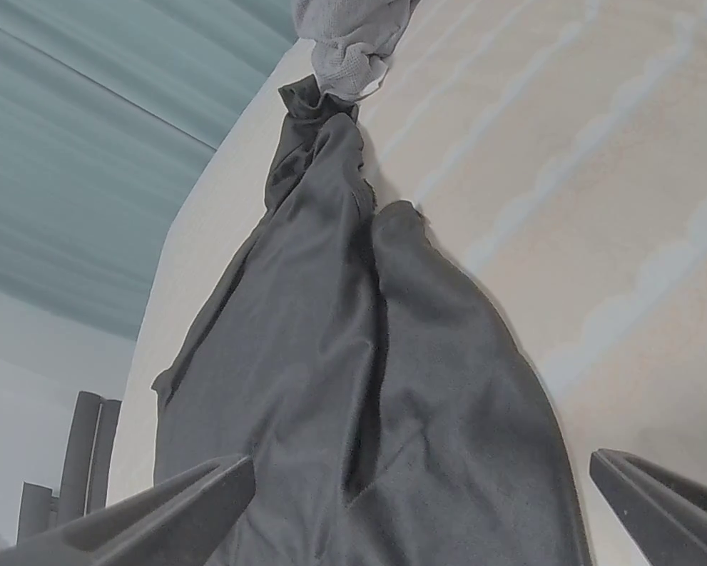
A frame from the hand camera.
Next: the surface at 238,193 or the surface at 274,367, which is closer to the camera? Return JSON.
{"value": "surface at 274,367"}
Which is farther away in this picture, the surface at 501,548 or the surface at 165,21? Return JSON.
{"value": "surface at 165,21"}
Distance from the surface at 252,206 to the surface at 354,306 (cm)? Return JSON.
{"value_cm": 38.1}
How far is the surface at 274,367 from the surface at 165,21 (cm)? Return JSON.
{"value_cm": 162.3}
